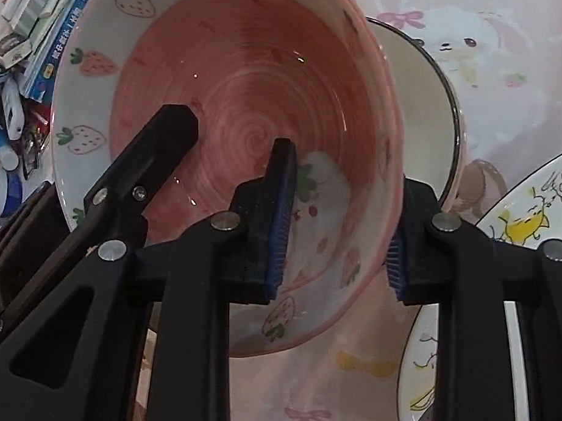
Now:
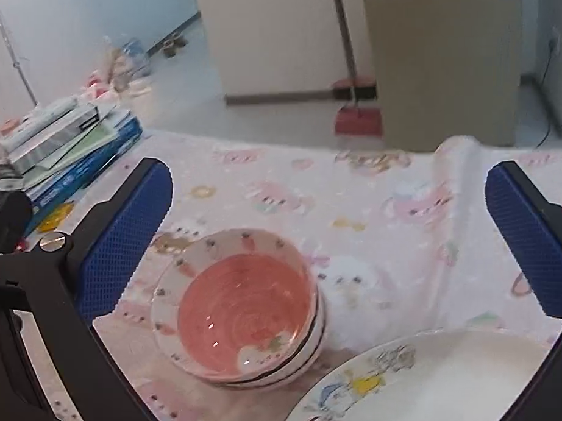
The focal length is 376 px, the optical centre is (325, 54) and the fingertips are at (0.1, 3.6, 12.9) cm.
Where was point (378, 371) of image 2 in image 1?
[541, 206]
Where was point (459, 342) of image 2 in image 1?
out of view
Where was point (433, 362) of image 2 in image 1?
out of view
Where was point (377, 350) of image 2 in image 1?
[543, 173]
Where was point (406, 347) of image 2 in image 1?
out of view
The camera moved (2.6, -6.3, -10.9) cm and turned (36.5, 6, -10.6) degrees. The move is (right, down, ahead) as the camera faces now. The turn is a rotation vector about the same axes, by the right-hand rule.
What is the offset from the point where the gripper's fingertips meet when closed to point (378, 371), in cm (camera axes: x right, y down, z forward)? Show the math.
Same point in image 1: (541, 206)
Lens distortion: too large to triangulate
Estimated depth: about 17.8 cm
Right of the camera: about 3.5 cm
Down from the camera: about 20.8 cm
From the fingertips = (right, down, depth) - fingertips = (3.5, 20.8, 17.8) - (0.1, 3.6, 12.9) = (3.4, 17.2, 4.9) cm
Between the fingers? no
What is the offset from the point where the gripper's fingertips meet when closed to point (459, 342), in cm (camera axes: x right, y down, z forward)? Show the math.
Same point in image 1: out of view, so can't triangulate
Estimated depth: about 18.1 cm
Right of the camera: about 8.8 cm
Down from the camera: about 19.0 cm
From the fingertips = (right, down, depth) - fingertips = (8.8, 19.0, 18.1) - (0.1, 3.6, 12.9) = (8.7, 15.4, 5.2) cm
Between the fingers? no
